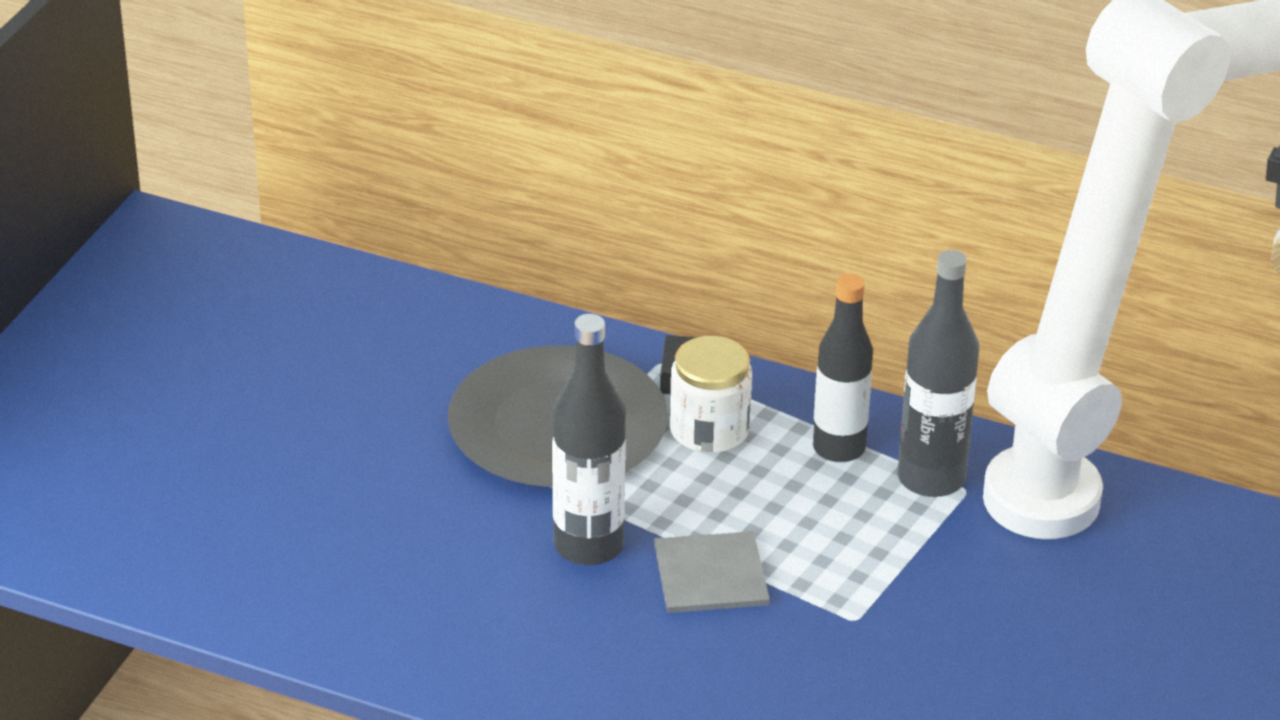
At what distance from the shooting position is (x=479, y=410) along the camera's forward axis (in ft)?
11.532

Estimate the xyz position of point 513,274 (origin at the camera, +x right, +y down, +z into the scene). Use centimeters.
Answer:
(-16.8, -11.4, 414.4)

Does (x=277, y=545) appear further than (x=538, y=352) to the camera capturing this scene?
No

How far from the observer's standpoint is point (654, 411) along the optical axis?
3513mm

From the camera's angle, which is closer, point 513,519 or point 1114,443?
point 513,519

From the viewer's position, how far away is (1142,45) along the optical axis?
307.6 centimetres

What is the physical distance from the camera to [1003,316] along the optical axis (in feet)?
12.669

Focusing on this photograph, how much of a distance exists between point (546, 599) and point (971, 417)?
506 millimetres

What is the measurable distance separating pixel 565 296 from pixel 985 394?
0.582 meters

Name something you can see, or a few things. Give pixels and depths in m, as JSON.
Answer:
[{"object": "bottle", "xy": [844, 377], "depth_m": 3.392}]

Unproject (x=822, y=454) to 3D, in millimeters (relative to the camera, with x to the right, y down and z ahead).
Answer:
(203, 105, 3471)

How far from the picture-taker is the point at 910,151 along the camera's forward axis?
3.768 m

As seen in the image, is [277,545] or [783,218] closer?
[277,545]

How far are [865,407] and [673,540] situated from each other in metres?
0.268

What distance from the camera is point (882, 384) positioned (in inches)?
157.64

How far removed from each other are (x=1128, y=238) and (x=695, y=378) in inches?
20.27

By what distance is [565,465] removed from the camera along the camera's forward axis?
3.256 m

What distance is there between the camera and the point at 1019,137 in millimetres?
5155
